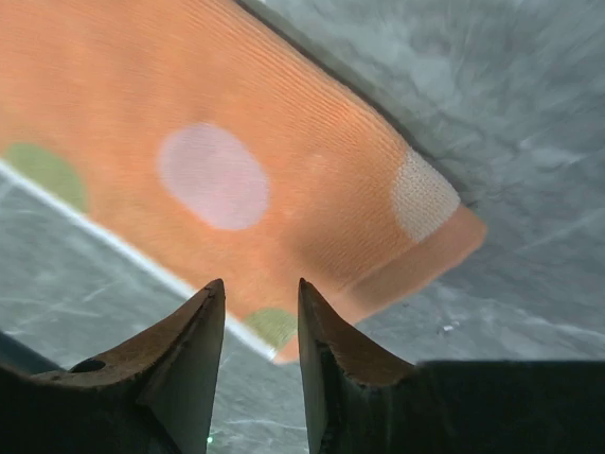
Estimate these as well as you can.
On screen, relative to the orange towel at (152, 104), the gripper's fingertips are lower.
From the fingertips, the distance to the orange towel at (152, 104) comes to 8 centimeters.
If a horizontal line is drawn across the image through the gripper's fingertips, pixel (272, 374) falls below it.
